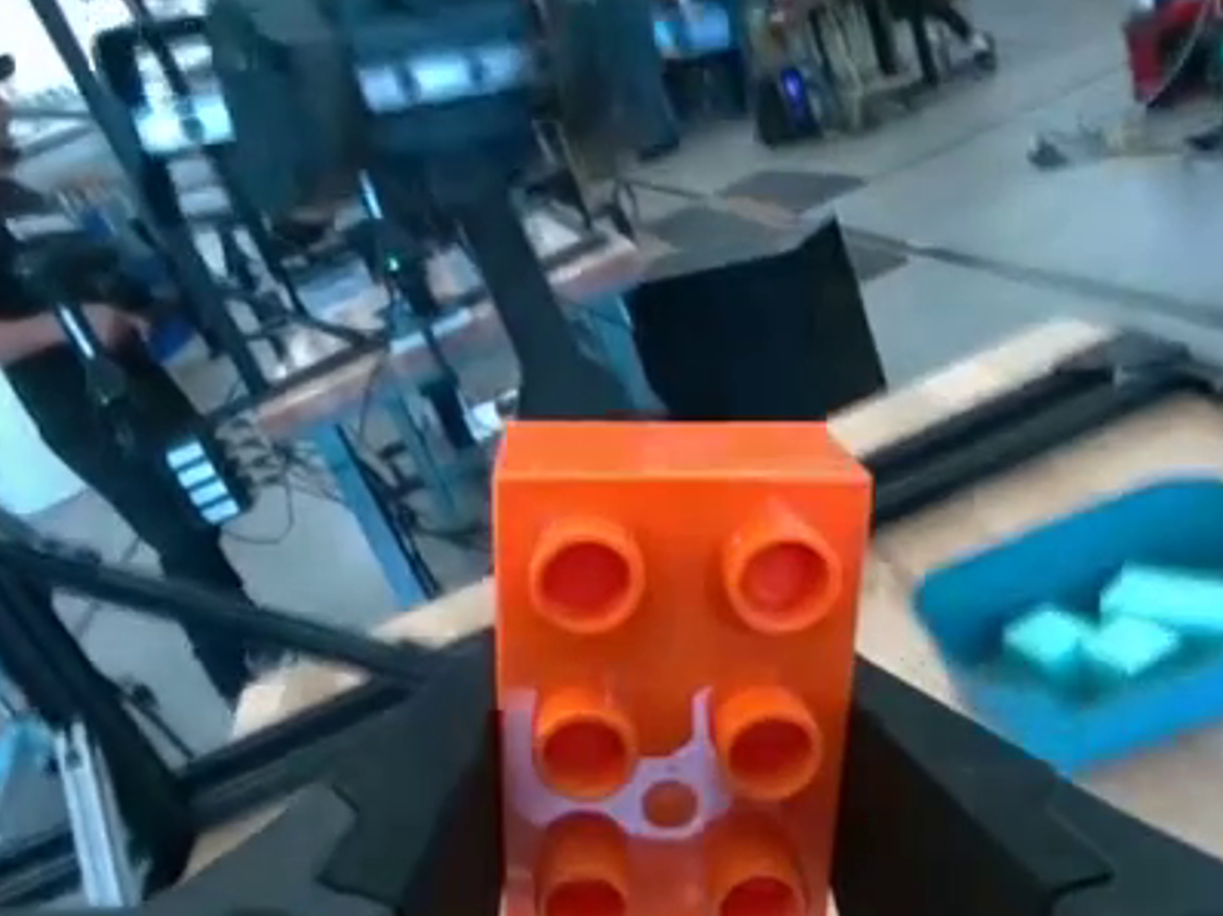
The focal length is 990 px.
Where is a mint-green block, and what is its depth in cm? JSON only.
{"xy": [1129, 643], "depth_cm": 41.8}
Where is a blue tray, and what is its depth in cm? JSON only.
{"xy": [1184, 524], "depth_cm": 45.5}
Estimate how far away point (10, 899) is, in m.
0.654
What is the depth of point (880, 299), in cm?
343.2
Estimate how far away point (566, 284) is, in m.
1.761
